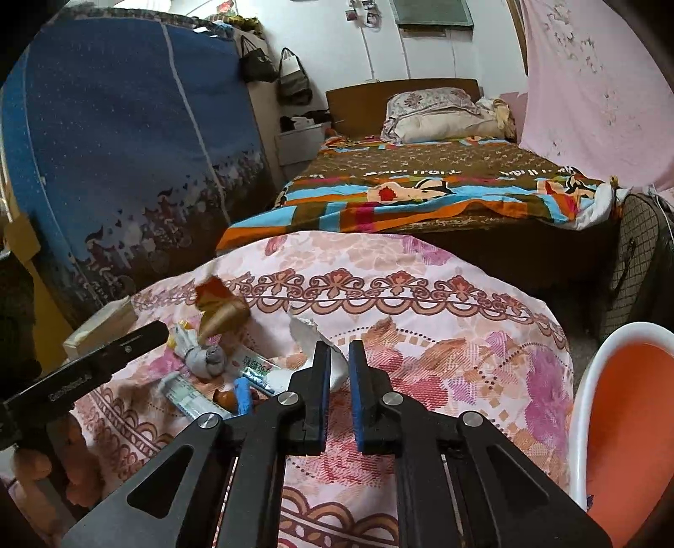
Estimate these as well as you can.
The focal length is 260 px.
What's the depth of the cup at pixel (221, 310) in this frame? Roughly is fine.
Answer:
About 17 centimetres
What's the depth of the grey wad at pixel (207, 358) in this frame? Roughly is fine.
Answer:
About 16 centimetres
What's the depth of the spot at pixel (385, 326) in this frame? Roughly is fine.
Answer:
About 16 centimetres
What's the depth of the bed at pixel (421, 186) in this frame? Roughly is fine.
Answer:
About 76 centimetres
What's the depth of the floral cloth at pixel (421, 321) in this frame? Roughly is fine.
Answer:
About 16 centimetres
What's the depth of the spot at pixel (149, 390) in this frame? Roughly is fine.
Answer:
About 16 centimetres
